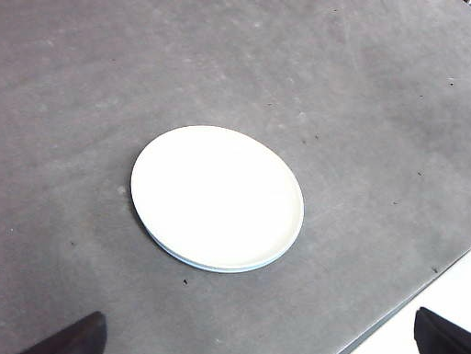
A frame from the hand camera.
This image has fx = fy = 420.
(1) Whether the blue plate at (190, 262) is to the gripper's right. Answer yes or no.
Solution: No.
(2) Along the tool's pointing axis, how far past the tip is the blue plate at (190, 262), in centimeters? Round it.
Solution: 31
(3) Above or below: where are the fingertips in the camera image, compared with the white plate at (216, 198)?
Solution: Below.
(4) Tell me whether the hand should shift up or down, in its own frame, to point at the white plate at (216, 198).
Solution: down
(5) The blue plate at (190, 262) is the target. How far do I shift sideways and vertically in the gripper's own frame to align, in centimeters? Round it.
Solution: 8 left, 13 down
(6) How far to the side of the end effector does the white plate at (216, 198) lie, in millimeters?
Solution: 57 left
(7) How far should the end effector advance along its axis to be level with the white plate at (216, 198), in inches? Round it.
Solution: 15
